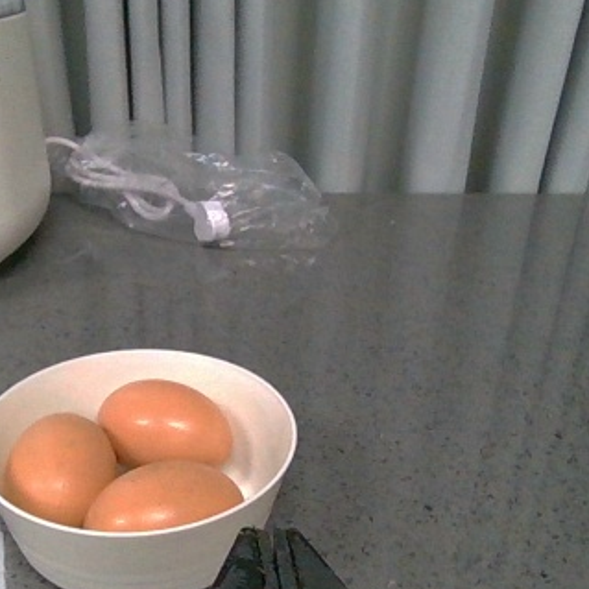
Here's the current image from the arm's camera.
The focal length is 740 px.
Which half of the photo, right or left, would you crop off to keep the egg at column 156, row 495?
Right
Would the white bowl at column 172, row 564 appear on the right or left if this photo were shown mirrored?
Right
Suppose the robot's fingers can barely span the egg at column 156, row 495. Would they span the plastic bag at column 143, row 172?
No
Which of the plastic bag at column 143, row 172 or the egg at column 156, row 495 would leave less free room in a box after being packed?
The plastic bag
